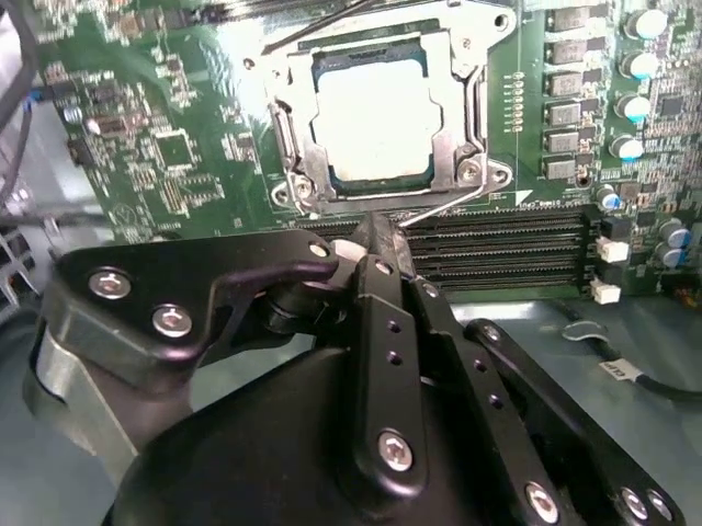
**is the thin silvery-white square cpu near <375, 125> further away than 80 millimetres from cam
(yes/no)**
Yes

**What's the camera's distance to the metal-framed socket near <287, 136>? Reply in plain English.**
Seen from the camera, the metal-framed socket near <287, 136> lies at a depth of 178 millimetres.

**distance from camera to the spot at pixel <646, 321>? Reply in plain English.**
The spot at pixel <646, 321> is at a depth of 185 millimetres.

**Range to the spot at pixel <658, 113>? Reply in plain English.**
The camera sees the spot at pixel <658, 113> at a depth of 158 millimetres.

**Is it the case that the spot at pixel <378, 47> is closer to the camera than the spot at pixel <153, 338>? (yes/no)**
No

